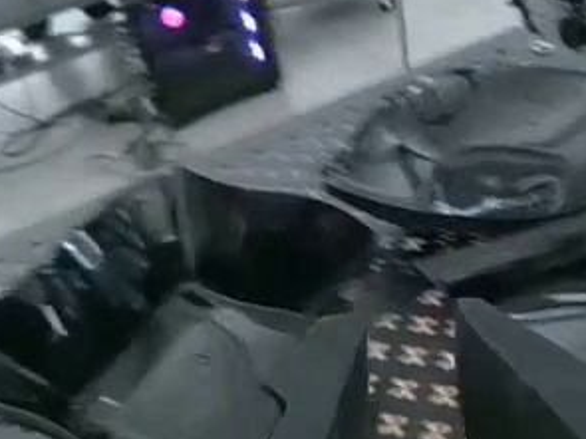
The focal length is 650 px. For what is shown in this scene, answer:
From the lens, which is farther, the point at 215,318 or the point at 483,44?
the point at 483,44

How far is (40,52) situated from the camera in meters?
2.562

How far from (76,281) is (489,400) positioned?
0.468 ft

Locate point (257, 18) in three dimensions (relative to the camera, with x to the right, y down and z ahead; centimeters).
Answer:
(-12.5, -72.7, 233.3)

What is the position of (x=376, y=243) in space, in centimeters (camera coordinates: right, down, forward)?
(2.2, 0.6, 16.4)

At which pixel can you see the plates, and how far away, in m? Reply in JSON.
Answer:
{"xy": [499, 161], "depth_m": 0.192}

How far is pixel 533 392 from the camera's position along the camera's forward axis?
69 mm

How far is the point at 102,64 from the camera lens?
2.813 m

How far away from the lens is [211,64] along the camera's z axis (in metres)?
2.346

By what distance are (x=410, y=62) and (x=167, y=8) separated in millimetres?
896

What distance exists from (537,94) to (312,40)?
263.4 cm

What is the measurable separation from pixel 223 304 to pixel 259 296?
0.49 inches

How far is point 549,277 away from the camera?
183 mm

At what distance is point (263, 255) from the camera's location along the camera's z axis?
195 mm

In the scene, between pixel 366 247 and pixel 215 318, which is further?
pixel 215 318

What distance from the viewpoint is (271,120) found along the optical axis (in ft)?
7.564

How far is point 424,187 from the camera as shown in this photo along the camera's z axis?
196mm

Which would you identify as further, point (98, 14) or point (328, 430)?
point (98, 14)
